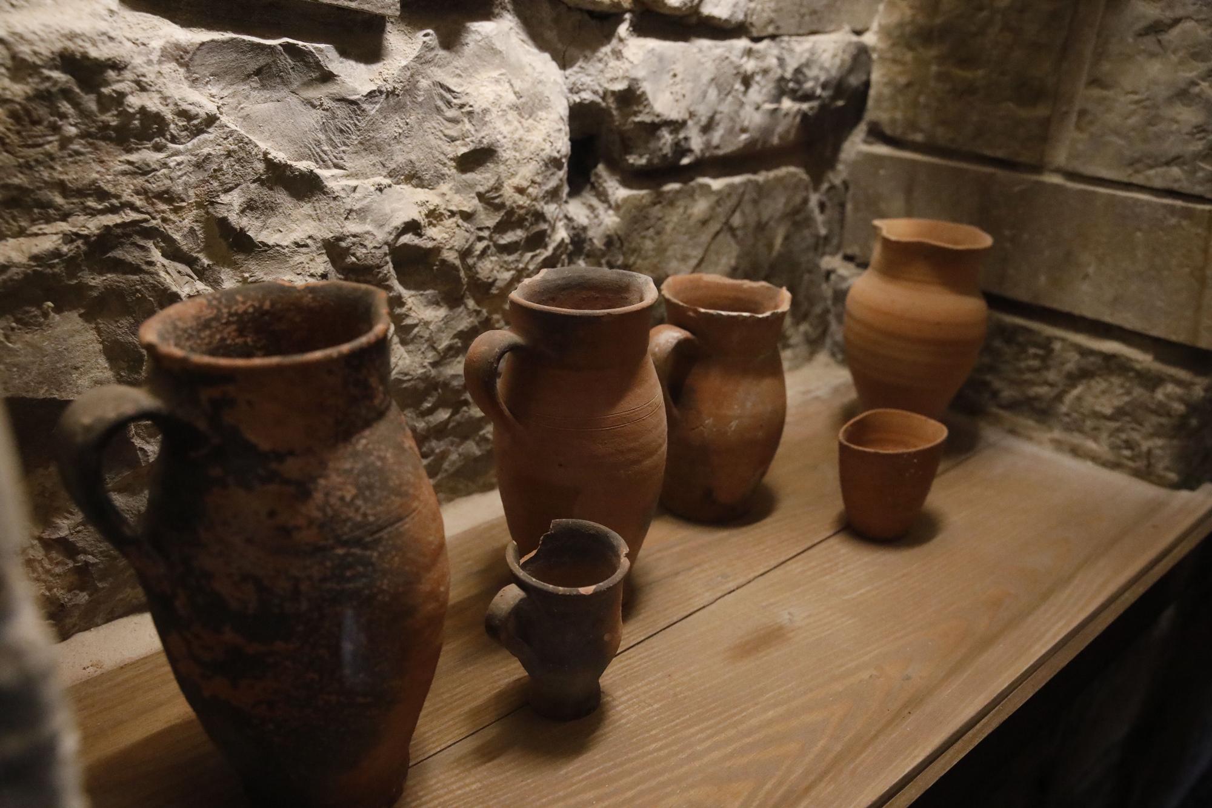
nearest to cam (the spot at pixel (319, 154)|the rough limestone block at (712, 94)): the spot at pixel (319, 154)
the terracotta vase at (573, 403) observed depth: 0.874 m
foreground pick, the spot at pixel (825, 157) vs the broken clay cup at (563, 614): the broken clay cup at (563, 614)
est. distance the spot at pixel (1170, 73) to the terracotta vase at (573, 403): 0.627 m
the spot at pixel (1170, 73) distance to camera: 1.067 m
camera range to the spot at pixel (965, 68): 1.210 m
